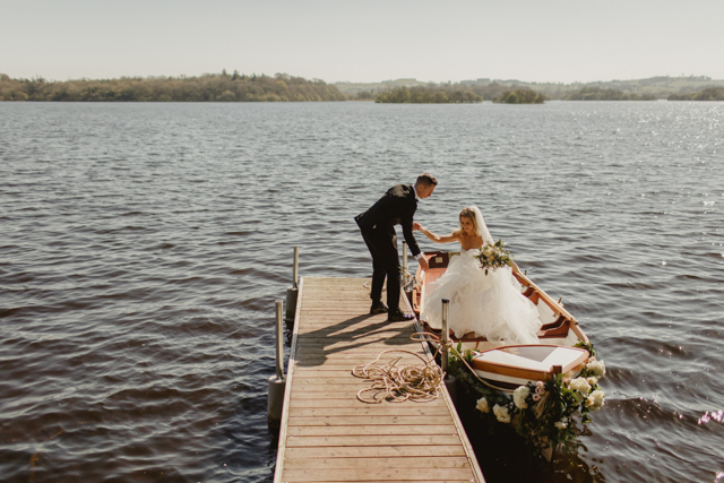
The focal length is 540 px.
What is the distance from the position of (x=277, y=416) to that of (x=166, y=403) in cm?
226

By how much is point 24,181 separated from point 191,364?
72.6 ft

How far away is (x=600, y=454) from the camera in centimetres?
778

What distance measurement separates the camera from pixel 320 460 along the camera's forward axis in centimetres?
574

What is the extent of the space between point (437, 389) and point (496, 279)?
2493 mm

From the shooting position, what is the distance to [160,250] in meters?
16.9

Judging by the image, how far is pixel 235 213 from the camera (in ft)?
72.9

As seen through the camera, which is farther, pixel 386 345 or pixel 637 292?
pixel 637 292

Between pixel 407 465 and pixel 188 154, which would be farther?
pixel 188 154

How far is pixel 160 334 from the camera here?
37.4 feet

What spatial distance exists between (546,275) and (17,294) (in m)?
13.7

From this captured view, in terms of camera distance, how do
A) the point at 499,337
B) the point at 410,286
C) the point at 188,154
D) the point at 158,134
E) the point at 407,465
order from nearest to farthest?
1. the point at 407,465
2. the point at 499,337
3. the point at 410,286
4. the point at 188,154
5. the point at 158,134

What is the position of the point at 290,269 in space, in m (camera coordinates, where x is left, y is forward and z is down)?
(2.09, 15.84, 0.82)

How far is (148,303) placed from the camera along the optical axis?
12875mm

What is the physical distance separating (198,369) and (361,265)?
716cm

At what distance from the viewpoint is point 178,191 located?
26.1 m

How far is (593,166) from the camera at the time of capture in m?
36.5

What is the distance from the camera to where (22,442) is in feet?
25.7

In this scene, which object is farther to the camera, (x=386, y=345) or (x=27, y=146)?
(x=27, y=146)

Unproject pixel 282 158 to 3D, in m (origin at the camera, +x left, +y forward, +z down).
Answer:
(5.88, 40.16, -6.09)

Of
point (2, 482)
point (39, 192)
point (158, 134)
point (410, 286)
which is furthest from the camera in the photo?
point (158, 134)

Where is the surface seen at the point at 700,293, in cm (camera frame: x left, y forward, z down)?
(-863, 1387, 133)

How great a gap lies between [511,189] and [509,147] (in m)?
22.8
